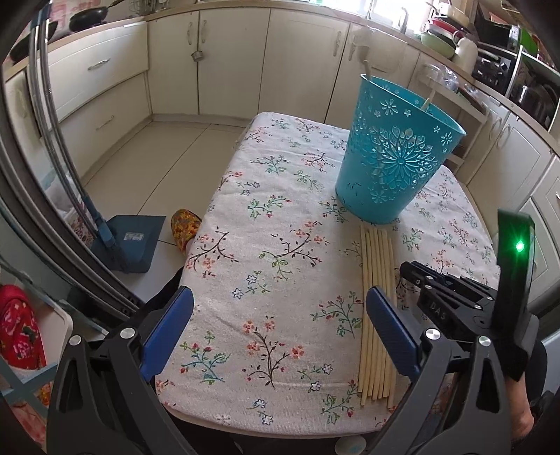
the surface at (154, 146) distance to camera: 1008 mm
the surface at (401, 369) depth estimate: 61 mm
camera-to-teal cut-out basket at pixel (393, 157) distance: 182 mm
